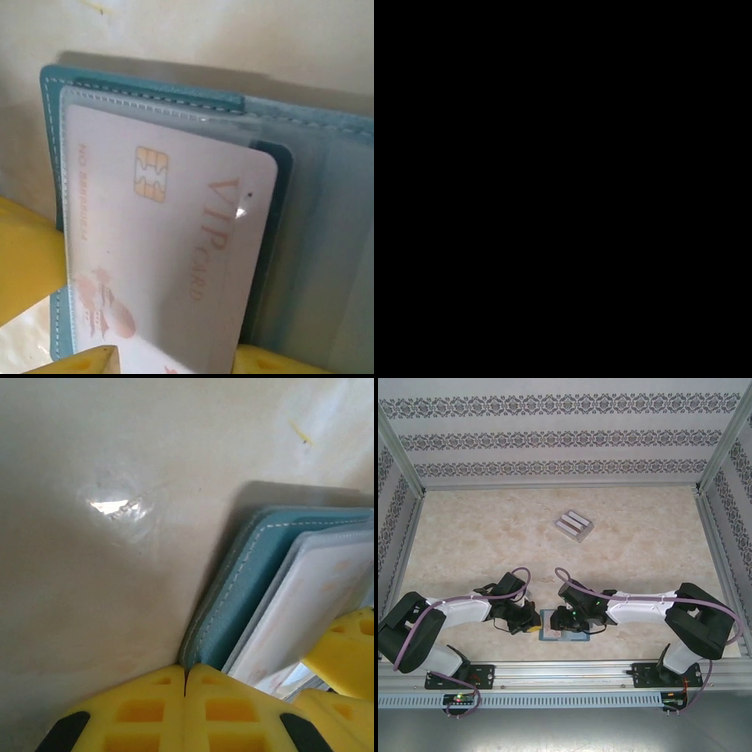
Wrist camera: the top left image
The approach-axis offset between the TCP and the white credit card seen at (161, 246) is 1.0cm.
